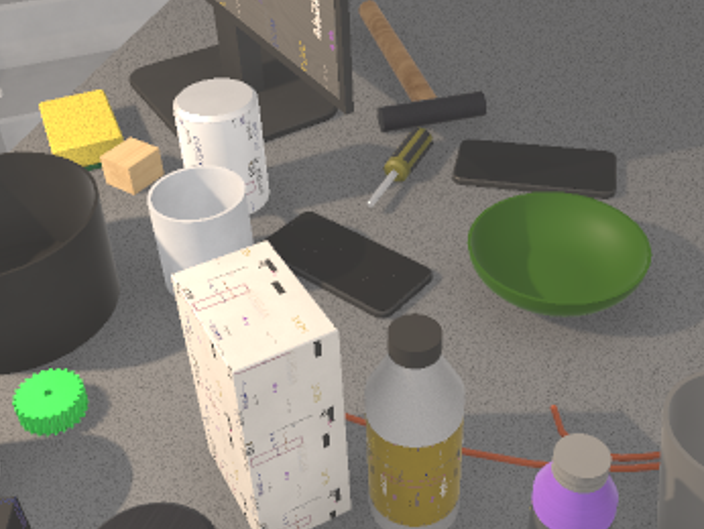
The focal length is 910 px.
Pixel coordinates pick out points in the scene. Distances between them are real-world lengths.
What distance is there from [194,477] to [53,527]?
9.4 cm

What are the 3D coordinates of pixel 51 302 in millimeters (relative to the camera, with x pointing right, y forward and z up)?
(-222, 675, -28)

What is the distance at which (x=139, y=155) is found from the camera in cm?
87.1

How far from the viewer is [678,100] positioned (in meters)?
0.968

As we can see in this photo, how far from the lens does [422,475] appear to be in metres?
0.528

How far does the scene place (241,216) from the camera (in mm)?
720

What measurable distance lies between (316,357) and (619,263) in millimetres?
355

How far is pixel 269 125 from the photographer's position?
94.5cm

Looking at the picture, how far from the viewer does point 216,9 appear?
94.2 centimetres

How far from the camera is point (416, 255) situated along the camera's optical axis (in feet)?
2.580

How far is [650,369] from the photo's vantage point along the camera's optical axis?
2.208 ft

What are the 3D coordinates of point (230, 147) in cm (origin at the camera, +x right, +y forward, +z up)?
(-10.4, 78.5, 10.1)
